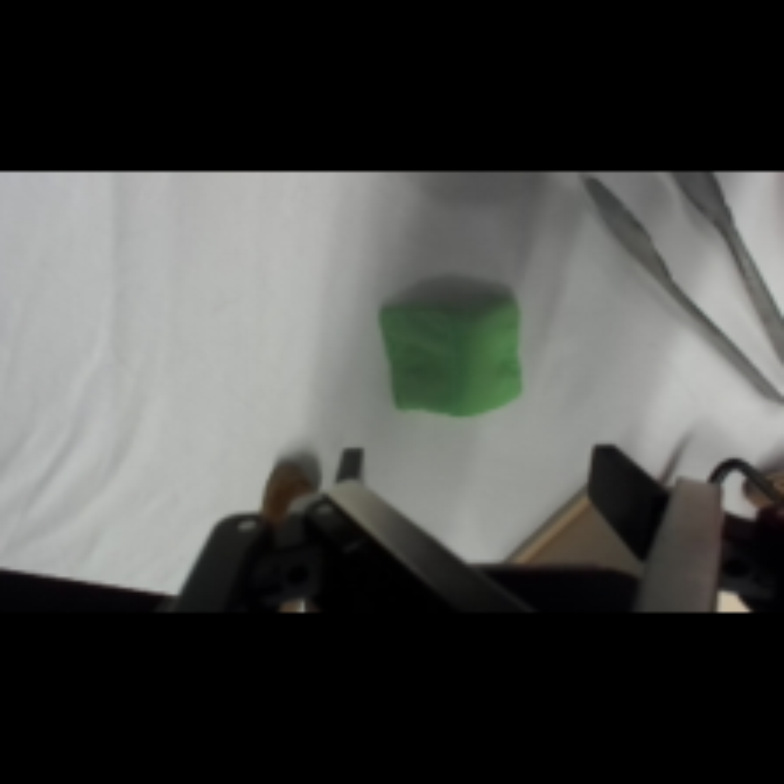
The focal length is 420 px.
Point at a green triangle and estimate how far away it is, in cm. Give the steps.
Position in the image: (453, 351)
Edges: (390, 362), (515, 352)
Apparent size = sqrt((515 - 390)**2 + (362 - 352)**2) = 125 px
True size ~ 9.0 cm
Depth = focal length * true size / apparent size = 420 * 9.0 / 125 = 30.2 cm
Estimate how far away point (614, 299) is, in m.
0.306
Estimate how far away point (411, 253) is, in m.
0.301
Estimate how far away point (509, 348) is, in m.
0.300
